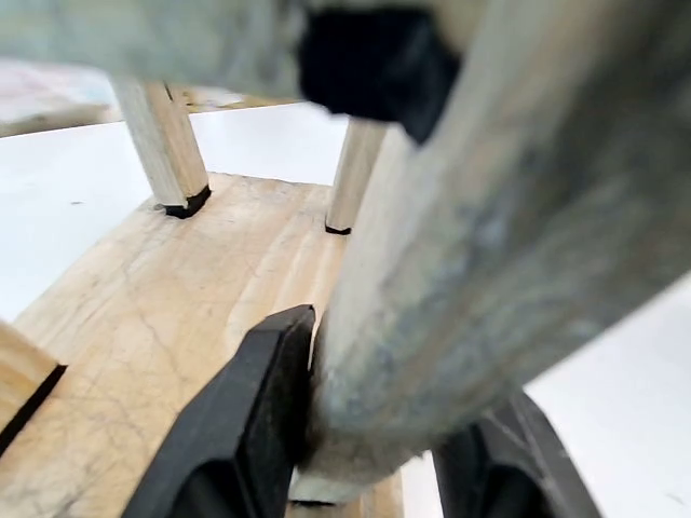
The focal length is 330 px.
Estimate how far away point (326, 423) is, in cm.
6.2
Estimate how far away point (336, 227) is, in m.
0.216
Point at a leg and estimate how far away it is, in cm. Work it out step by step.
Pixel: (157, 118)
Edges: (138, 152), (192, 132)
Size in pixels = sqrt((192 - 138)^2 + (152 - 132)^2) = 58 px
Real size ≈ 3.3 cm
Depth = focal length * real size / size in pixels = 330 * 3.3 / 58 = 18.8 cm
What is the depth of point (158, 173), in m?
0.201
